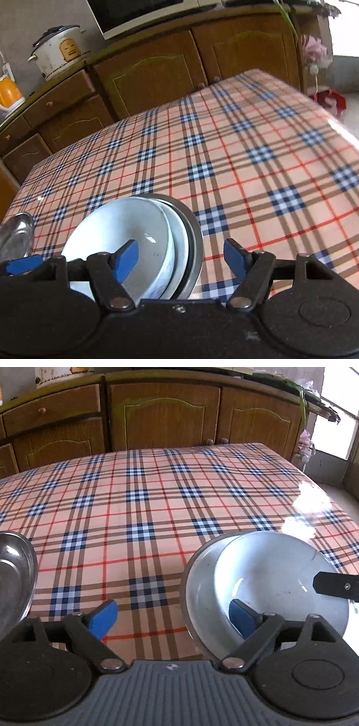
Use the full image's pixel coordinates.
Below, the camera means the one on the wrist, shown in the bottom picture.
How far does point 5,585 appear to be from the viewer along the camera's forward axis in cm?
20.9

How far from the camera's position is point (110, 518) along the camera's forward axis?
0.317 metres

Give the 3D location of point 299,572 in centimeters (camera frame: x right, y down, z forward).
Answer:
(11.9, 2.4, 17.9)

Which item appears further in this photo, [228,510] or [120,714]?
[228,510]

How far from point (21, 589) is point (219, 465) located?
0.485 m

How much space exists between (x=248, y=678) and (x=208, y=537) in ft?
0.836

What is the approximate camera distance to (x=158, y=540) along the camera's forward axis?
288mm

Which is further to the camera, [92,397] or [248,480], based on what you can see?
[92,397]

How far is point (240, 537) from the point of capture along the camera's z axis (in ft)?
0.599

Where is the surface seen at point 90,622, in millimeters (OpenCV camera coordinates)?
(-47, 40, 97)

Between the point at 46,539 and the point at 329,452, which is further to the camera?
the point at 329,452

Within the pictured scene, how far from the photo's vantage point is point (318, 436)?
1369 millimetres

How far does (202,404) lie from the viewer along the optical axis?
23.24 inches

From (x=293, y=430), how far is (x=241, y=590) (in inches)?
33.29

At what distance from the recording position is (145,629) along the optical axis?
19.7 cm

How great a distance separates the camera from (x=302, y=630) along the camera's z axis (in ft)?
0.243

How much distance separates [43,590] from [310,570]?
1.012 feet
